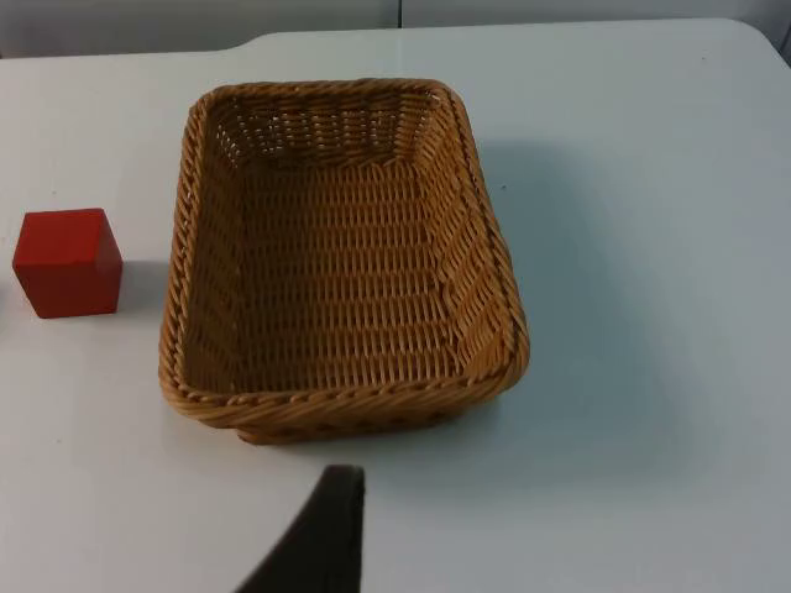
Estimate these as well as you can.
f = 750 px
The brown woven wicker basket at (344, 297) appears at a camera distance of 20.1in.
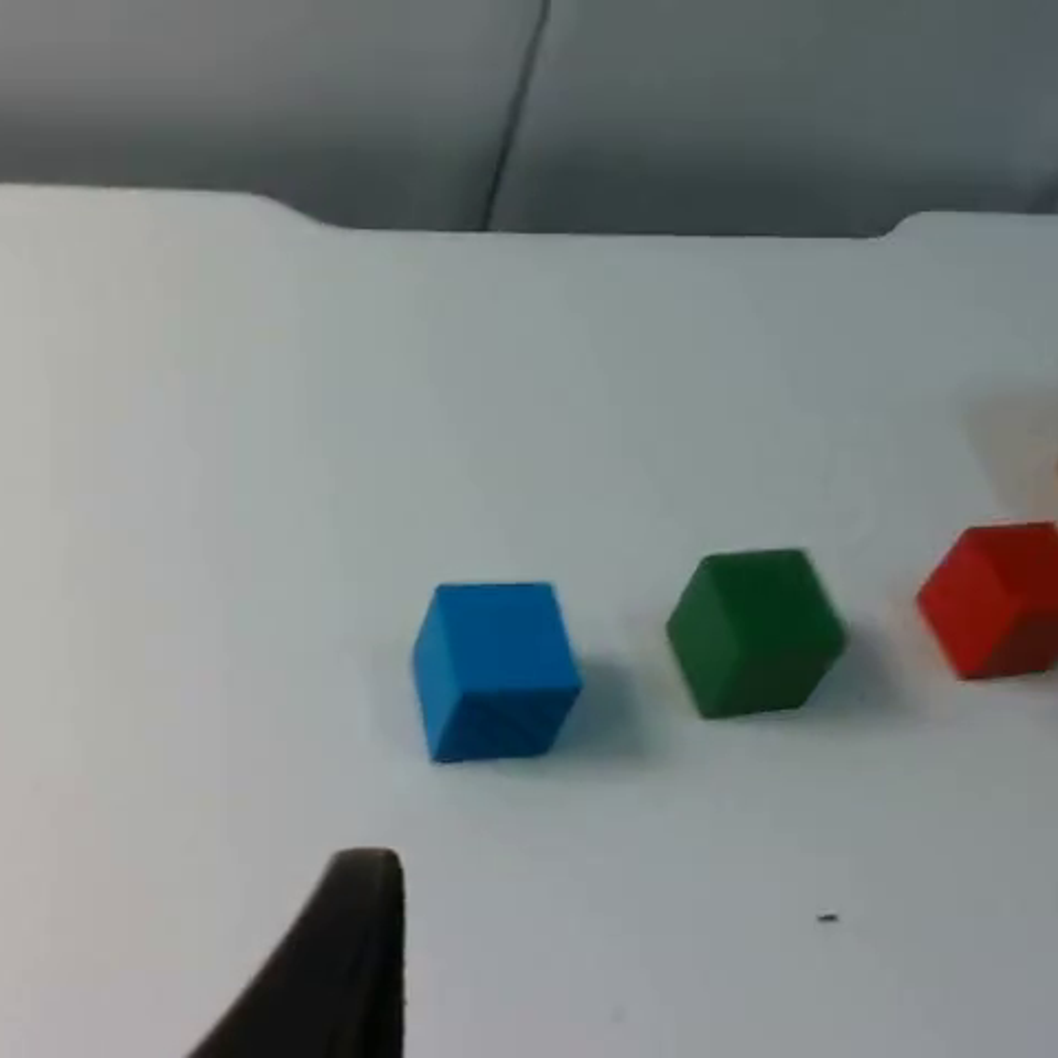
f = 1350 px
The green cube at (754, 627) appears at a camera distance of 21.2in.
